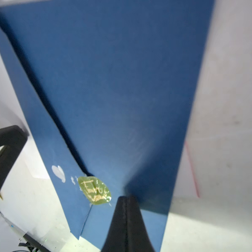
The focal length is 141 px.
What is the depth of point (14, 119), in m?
0.126
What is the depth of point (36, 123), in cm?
11.0
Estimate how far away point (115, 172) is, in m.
0.091
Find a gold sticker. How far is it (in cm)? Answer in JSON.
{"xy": [94, 190], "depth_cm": 11.4}
